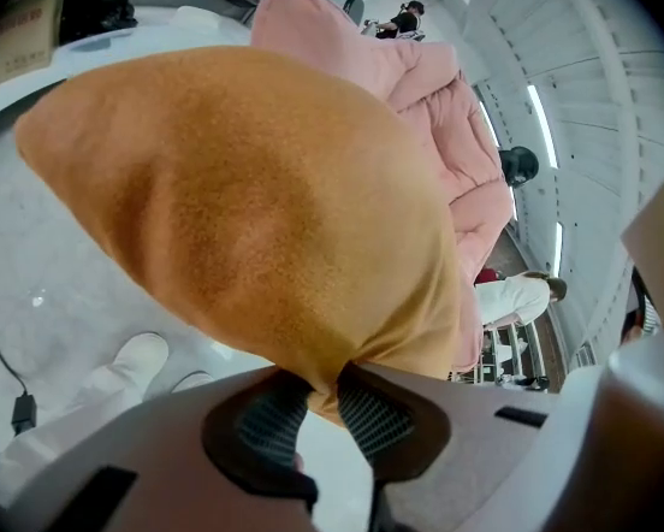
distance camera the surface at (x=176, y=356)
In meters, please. 0.359 m
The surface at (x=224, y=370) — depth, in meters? 0.452 m
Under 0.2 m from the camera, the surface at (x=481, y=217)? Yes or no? no
